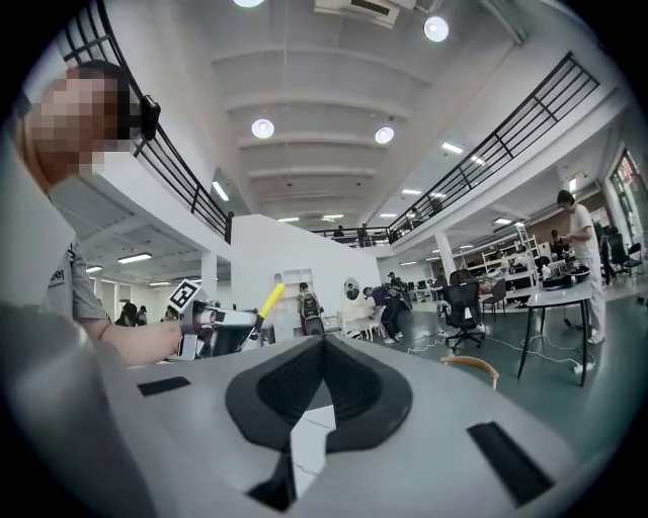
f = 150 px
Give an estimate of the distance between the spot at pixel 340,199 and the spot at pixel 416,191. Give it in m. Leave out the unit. 3.81
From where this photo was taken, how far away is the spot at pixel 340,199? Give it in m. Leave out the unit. 7.47
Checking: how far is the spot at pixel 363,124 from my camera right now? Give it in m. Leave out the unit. 3.93
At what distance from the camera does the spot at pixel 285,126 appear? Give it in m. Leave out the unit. 3.71
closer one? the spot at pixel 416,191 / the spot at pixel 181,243 spot at pixel 181,243
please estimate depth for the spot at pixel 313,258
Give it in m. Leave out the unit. 3.77
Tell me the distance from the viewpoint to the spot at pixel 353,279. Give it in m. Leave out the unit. 3.86
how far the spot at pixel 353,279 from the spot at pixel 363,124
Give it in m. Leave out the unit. 4.98
